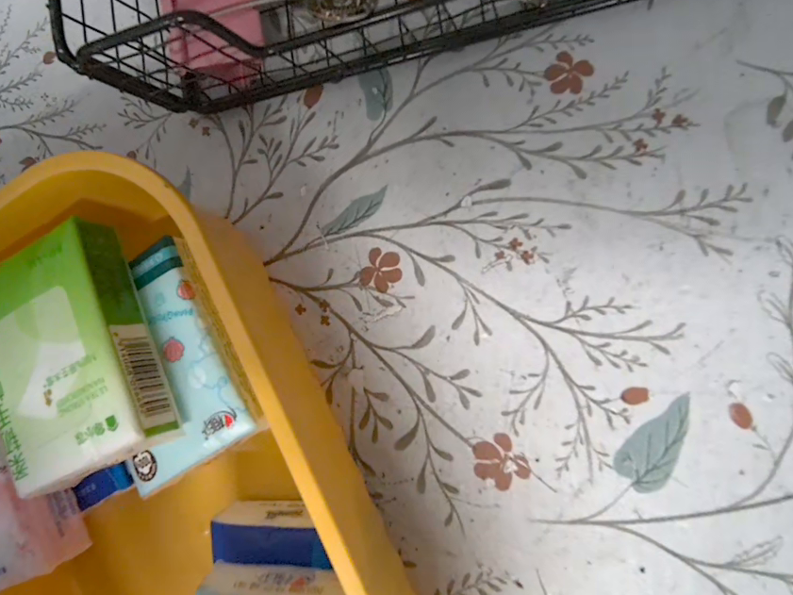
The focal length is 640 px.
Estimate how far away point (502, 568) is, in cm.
22.7
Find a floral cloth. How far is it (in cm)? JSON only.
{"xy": [784, 285], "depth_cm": 20.3}
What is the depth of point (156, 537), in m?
0.265
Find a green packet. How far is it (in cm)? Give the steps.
Location: (74, 371)
Edges: (28, 247), (102, 466)
Size in the image = √((102 - 28)² + (466 - 247)²) = 231 px
Real size ≈ 7.3 cm
Depth = focal length · real size / size in the image = 640 · 7.3 / 231 = 20.2 cm
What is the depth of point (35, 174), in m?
0.206
